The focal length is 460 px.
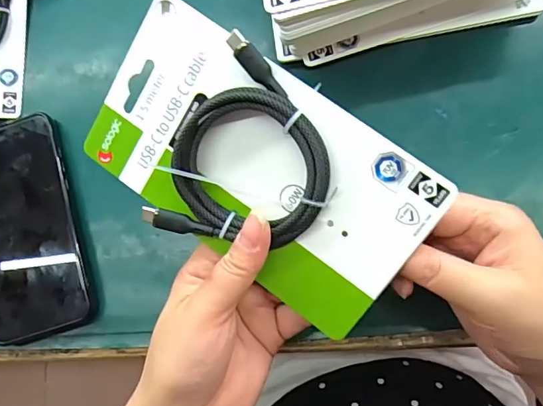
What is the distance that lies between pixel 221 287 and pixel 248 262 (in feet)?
0.058

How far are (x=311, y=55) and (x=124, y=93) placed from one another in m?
0.136

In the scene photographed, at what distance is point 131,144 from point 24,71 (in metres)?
0.172

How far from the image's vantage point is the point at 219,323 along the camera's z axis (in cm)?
22.5

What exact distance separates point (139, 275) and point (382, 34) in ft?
0.781

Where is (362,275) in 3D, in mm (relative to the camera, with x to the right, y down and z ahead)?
(46, 37, 233)

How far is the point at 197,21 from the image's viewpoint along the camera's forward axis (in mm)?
235

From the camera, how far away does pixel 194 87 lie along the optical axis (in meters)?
0.243

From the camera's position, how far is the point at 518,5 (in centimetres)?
30.9

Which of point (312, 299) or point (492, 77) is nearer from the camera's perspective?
point (312, 299)

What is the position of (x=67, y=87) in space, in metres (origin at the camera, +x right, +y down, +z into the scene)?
(-0.156, -0.089, 0.355)

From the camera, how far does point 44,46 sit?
0.364 meters

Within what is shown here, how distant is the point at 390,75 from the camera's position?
0.320 m

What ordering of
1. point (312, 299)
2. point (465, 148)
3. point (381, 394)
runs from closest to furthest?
point (312, 299), point (465, 148), point (381, 394)

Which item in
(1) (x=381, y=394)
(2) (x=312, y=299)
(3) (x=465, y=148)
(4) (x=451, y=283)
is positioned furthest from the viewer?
(1) (x=381, y=394)

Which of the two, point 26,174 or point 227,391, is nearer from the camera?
point 227,391

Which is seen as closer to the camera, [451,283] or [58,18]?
[451,283]

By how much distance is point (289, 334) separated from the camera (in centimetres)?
26.3

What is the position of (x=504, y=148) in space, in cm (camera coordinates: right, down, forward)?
(15.3, -3.6, 30.3)

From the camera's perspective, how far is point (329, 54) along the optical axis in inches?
12.65

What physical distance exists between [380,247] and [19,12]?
0.335m

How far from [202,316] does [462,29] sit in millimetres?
258

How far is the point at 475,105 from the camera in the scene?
0.310 meters
